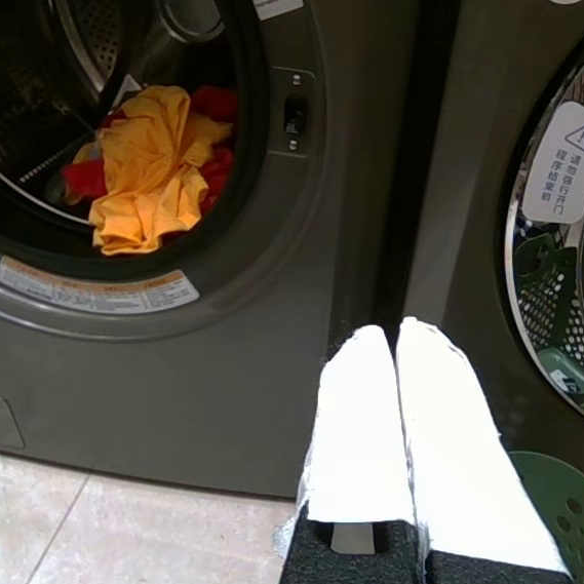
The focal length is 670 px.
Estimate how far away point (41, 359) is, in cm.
82.8
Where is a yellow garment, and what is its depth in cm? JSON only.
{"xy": [155, 145], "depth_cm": 78.6}
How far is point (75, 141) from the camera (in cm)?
105.0
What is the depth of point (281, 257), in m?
0.691
